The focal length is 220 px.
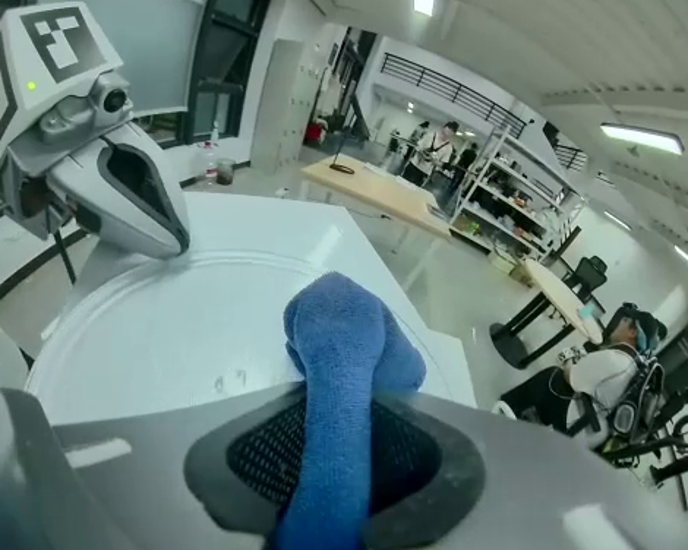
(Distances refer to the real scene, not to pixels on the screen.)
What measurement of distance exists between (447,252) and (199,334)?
323.2cm

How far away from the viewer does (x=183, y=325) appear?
12.4 cm

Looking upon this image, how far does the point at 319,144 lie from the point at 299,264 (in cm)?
449.2

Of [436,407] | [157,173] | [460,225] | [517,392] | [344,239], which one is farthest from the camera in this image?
[460,225]

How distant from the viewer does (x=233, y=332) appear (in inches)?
5.31

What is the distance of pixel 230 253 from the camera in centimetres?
18.3

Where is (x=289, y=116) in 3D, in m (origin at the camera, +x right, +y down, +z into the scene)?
(-0.713, -2.065, 2.446)

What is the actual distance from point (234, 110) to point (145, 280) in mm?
3437

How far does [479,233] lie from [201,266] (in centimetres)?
432.3

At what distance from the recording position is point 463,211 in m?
3.378

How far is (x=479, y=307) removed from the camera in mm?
2222

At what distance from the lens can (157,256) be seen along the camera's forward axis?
5.28 inches

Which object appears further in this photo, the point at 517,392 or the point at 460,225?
the point at 460,225

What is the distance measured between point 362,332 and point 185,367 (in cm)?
10.6

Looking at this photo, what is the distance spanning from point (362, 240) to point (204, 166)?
103.07 inches

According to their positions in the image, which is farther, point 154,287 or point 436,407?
point 154,287

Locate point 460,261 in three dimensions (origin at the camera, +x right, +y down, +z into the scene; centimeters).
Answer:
(164.8, -19.7, 289.6)

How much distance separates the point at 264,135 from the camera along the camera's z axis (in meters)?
2.553

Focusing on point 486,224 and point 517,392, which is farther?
point 486,224

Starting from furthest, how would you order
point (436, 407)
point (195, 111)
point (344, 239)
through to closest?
point (195, 111) → point (344, 239) → point (436, 407)

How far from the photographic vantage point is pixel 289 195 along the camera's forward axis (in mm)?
2515

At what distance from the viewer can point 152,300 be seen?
12.5 cm

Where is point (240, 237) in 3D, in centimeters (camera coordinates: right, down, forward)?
(-10.2, -3.7, 20.5)
